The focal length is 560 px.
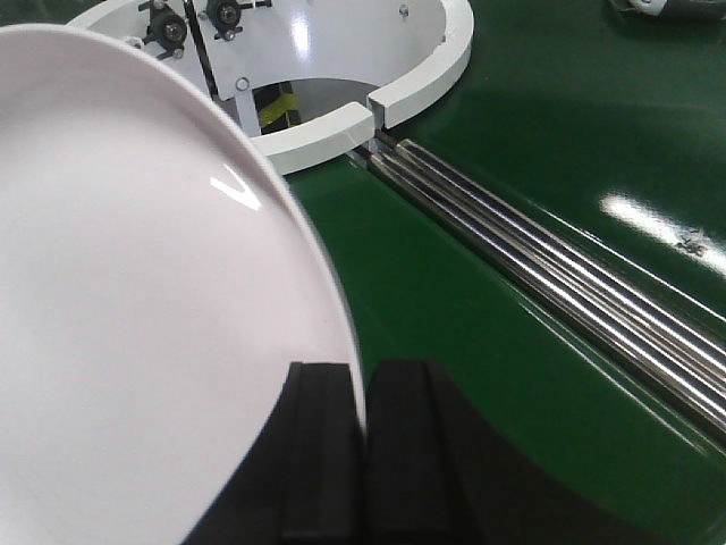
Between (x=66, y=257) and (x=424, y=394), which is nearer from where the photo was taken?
(x=424, y=394)

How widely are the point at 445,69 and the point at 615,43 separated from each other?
276 mm

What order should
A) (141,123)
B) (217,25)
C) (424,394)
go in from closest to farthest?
1. (424,394)
2. (141,123)
3. (217,25)

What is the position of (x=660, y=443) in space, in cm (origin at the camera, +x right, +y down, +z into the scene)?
(21.3, 13.7, 40.5)

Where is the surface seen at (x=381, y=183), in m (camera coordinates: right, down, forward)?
(0.021, -0.078, 0.630)

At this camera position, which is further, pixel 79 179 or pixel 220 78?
pixel 220 78

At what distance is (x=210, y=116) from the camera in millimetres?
132

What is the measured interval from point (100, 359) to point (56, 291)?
2.5 centimetres

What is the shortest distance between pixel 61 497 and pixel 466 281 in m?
0.41

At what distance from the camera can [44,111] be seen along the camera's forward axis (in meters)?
0.15

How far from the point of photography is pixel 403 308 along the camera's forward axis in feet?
1.65

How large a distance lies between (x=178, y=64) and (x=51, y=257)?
0.94m

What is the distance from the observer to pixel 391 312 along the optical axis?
50.1 cm

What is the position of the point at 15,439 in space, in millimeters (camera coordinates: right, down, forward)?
(-102, 55, 166)

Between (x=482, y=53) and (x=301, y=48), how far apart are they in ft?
1.37

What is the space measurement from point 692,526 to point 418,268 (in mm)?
285

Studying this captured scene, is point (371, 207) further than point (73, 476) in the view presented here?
Yes

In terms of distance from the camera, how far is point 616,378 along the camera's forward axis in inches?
17.41

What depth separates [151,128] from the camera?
0.15 m

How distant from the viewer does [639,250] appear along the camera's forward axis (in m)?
0.53

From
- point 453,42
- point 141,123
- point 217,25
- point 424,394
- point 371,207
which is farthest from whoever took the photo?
point 217,25

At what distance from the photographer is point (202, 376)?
0.15m

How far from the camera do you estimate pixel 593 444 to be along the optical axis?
0.41 metres
